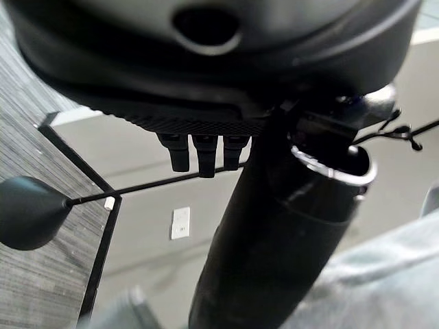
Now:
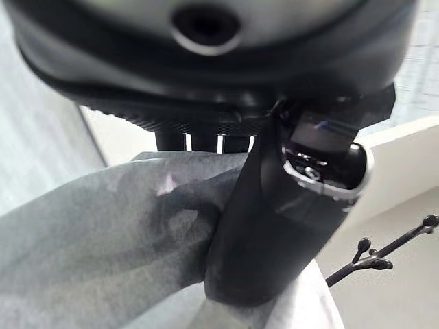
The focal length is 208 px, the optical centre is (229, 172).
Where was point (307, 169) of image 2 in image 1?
moved
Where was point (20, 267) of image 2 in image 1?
out of view
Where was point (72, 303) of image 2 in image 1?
out of view
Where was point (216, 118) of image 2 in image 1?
on the gripper
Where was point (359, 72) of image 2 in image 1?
on the gripper
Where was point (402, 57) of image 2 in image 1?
on the gripper
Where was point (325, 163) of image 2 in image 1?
on the gripper
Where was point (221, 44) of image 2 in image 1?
on the gripper
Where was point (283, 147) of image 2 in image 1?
on the gripper
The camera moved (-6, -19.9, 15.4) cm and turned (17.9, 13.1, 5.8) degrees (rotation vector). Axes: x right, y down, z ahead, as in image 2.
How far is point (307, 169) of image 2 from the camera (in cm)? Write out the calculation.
Match in image 1: it moved, so can't triangulate
Depth ≈ 5.7 cm
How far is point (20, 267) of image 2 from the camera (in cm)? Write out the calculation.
Match in image 1: out of view, so can't triangulate
Depth ≈ 8.3 cm
